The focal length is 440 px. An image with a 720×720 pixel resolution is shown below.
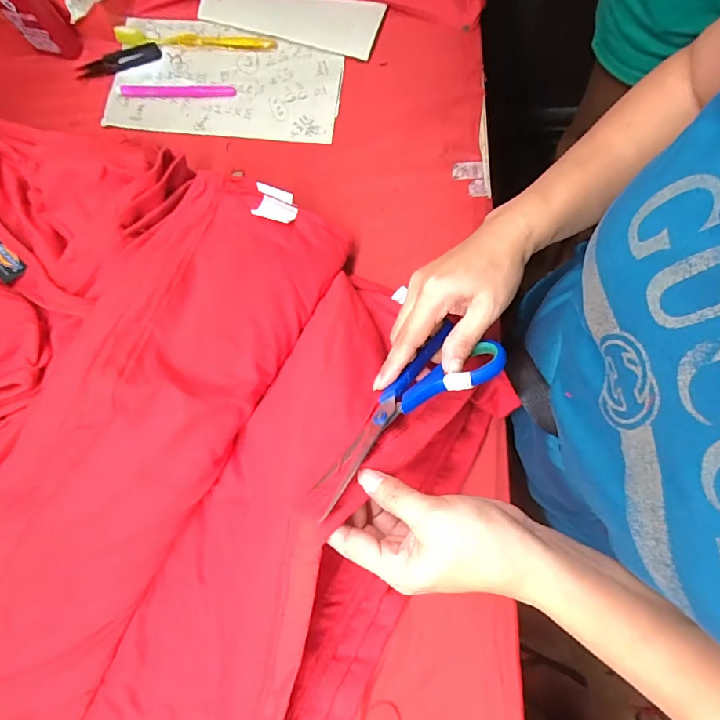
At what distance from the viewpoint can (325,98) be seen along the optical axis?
0.47 metres

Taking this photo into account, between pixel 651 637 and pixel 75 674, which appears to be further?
pixel 75 674

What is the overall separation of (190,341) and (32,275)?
0.534 feet

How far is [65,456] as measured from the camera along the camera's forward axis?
34.6 cm

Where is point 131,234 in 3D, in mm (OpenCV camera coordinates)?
(-195, -107, 376)

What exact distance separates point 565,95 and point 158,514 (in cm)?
117.1

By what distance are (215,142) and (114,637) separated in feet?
1.57

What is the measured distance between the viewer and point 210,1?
0.49m

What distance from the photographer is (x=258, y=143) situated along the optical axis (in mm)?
474

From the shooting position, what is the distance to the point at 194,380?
1.157ft

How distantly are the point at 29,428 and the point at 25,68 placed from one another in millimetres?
417

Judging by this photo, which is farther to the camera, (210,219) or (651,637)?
(210,219)

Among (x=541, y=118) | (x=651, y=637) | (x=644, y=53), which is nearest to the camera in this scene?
(x=651, y=637)

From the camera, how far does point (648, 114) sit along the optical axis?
316 millimetres

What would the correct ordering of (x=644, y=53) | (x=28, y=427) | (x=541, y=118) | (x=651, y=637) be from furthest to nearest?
1. (x=541, y=118)
2. (x=644, y=53)
3. (x=28, y=427)
4. (x=651, y=637)

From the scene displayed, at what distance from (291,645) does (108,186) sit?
388 mm

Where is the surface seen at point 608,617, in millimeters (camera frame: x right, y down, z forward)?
(134, 139, 238)

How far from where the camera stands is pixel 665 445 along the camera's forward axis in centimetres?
20.2

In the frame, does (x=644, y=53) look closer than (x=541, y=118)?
Yes

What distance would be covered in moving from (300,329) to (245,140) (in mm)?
230

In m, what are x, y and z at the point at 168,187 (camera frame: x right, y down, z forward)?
(-0.172, -0.155, 0.395)

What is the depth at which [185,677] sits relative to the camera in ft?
1.23

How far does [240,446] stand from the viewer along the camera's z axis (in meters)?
0.39
